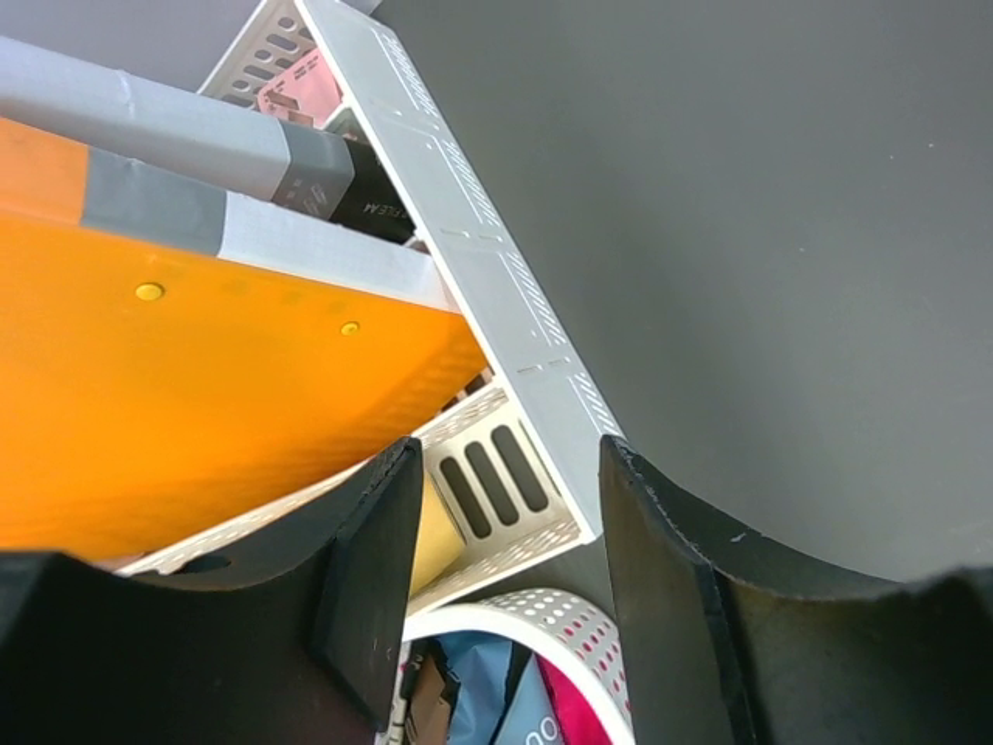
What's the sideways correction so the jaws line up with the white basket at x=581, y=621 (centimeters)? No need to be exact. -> Right 4 centimetres
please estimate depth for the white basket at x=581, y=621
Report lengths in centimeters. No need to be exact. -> Roughly 33 centimetres
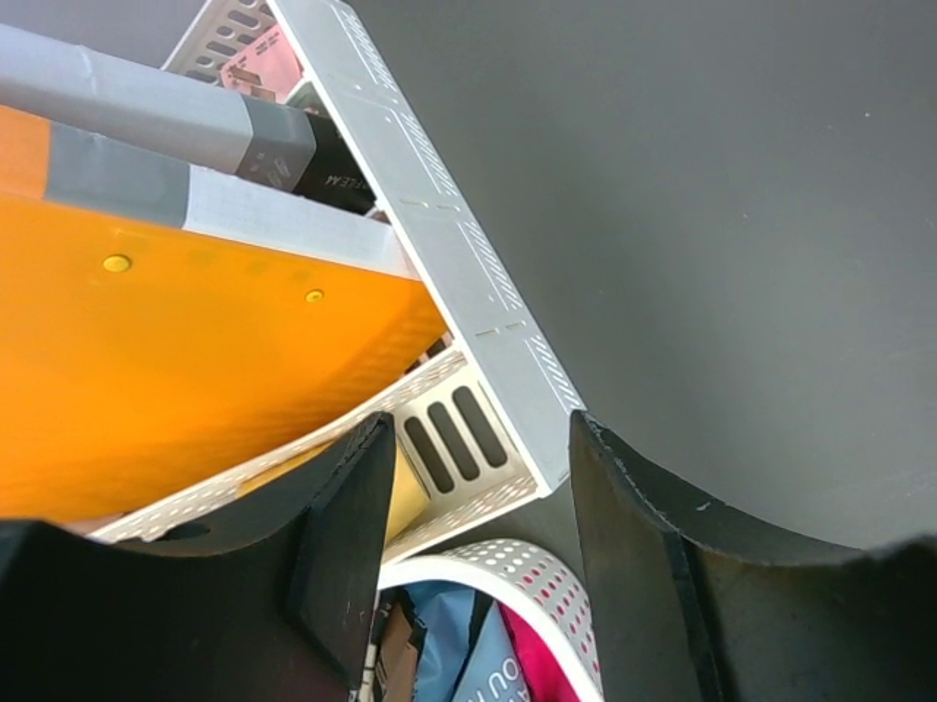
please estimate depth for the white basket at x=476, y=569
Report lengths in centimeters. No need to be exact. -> Roughly 29 centimetres
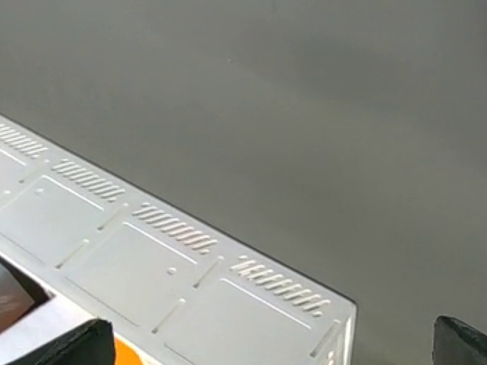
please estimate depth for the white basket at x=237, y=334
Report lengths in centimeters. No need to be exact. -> Roughly 30 centimetres
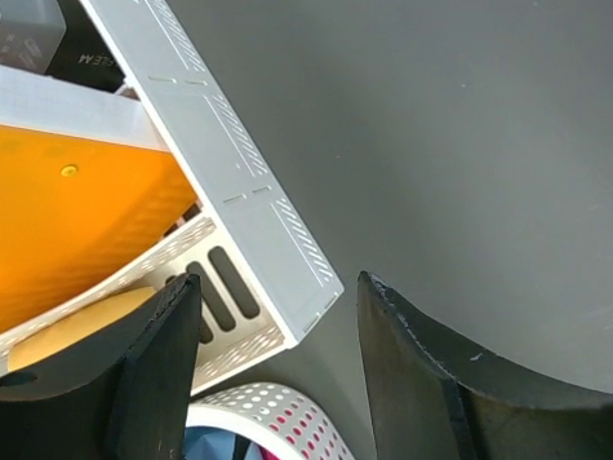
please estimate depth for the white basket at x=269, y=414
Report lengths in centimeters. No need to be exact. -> Roughly 31 centimetres
